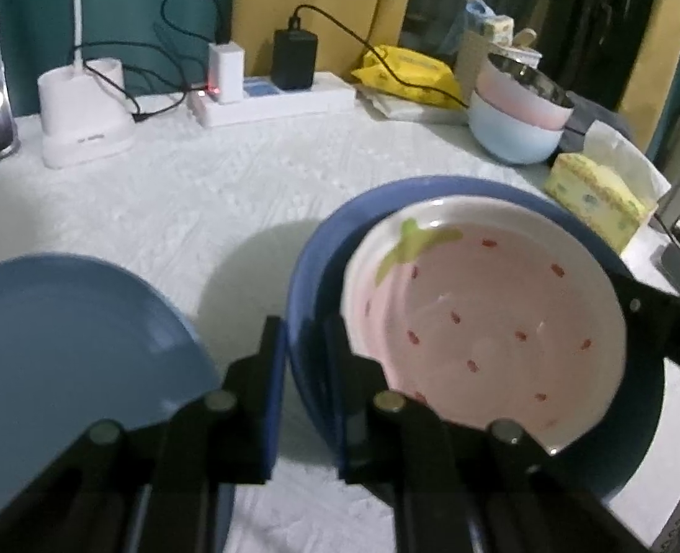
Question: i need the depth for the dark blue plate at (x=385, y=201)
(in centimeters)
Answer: 17.3 cm

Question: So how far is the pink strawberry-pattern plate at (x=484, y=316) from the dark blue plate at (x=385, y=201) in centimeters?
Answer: 7.6 cm

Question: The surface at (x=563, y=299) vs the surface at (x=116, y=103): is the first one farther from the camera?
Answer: no

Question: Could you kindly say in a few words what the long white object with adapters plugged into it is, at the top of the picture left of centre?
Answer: A power strip

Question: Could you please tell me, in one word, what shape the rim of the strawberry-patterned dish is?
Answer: Round

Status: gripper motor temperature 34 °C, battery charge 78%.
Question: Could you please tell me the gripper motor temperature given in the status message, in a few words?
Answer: 34 °C

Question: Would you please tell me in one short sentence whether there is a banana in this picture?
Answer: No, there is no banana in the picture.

